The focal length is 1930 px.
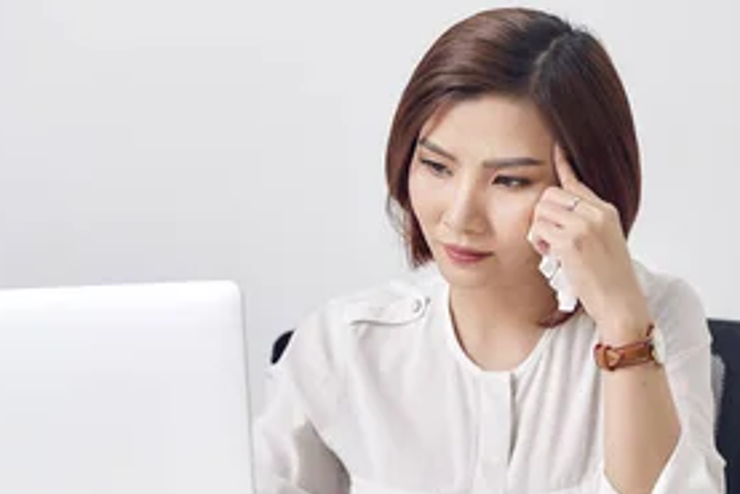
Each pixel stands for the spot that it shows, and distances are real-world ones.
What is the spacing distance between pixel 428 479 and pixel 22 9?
103 centimetres

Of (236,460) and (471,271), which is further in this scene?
(471,271)

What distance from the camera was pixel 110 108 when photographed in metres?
2.68

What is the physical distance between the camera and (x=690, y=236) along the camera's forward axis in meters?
2.43

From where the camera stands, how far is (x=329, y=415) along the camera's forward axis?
2.13 meters

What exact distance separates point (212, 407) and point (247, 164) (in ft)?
4.51

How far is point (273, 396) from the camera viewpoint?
2171mm

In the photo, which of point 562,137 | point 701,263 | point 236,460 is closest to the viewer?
point 236,460

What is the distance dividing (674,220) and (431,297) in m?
0.41

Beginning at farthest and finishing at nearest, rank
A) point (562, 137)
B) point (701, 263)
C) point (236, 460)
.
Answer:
point (701, 263) > point (562, 137) > point (236, 460)

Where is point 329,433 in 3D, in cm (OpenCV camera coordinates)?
(-4, 20, 212)

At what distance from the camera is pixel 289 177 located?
2.60 metres

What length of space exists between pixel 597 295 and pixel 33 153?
108 cm

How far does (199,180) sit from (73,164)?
19 centimetres

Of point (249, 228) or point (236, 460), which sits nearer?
point (236, 460)

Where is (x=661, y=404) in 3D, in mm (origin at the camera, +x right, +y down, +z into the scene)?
(286, 155, 1891)

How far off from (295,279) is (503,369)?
528mm

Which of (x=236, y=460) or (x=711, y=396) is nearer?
(x=236, y=460)

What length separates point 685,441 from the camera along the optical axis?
1.87 metres

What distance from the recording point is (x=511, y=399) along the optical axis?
211cm

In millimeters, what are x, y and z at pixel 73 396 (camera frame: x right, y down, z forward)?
(-199, 100, 1321)

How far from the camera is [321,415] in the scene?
2129 millimetres

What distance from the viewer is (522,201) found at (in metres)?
1.99
